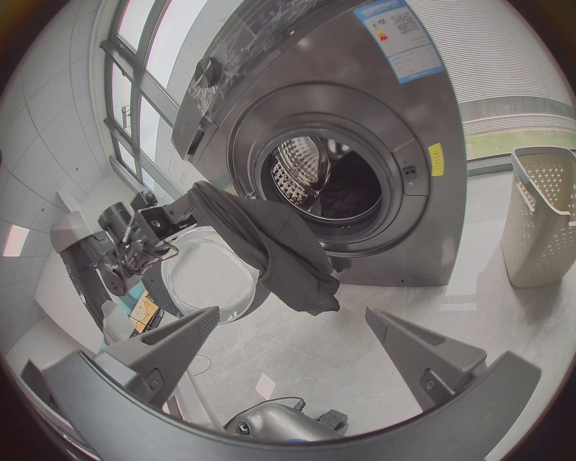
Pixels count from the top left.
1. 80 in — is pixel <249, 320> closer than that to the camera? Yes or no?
yes
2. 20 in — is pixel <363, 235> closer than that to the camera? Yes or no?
yes
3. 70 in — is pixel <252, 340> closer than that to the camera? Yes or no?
yes
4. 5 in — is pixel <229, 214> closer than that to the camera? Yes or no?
no
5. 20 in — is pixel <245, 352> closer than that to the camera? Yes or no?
no
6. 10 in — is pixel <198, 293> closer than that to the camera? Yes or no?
no
